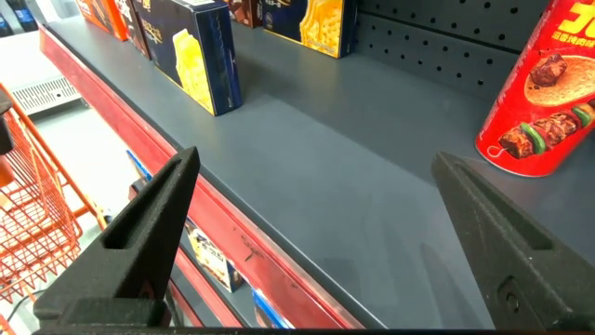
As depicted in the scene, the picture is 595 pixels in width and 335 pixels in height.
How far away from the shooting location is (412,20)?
1.311 ft

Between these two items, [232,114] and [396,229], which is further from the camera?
[232,114]

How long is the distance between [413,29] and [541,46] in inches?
8.38

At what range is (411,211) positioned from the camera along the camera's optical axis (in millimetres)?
232

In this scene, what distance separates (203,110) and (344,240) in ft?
0.708

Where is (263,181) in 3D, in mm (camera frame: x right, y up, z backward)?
(-28, -13, -256)

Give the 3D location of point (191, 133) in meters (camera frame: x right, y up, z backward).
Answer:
(-0.106, 0.034, -0.308)

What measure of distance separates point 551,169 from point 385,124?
14.6cm

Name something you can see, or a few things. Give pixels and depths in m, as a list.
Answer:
- grey shelf board [307, 214]: 0.232 m

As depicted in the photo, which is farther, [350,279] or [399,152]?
[399,152]

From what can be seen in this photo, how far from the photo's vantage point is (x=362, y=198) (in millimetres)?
242

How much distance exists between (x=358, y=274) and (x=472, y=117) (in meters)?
0.230

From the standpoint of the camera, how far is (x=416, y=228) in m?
0.222

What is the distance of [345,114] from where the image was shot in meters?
0.325

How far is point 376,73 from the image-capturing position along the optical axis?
1.296 ft

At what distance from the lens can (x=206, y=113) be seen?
1.088 ft

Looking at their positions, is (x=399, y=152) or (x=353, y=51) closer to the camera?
(x=399, y=152)

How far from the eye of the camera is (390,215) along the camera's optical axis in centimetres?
23.0
